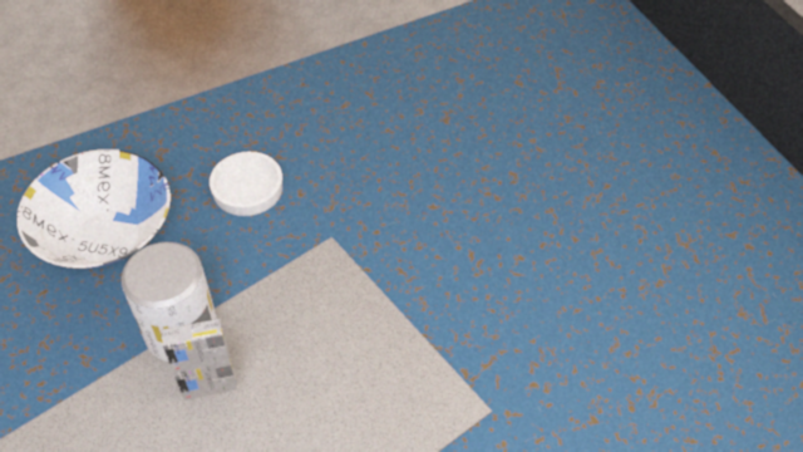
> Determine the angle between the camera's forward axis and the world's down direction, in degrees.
37°
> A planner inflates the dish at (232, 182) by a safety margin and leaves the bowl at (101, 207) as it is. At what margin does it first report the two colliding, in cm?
6 centimeters
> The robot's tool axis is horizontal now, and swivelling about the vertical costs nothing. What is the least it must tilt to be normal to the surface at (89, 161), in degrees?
32°
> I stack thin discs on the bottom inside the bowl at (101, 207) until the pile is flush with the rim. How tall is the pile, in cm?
5 centimeters
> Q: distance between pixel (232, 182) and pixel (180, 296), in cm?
25 centimeters
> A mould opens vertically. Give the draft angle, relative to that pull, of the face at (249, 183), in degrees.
90°
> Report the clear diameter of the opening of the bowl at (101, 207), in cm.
15 centimeters
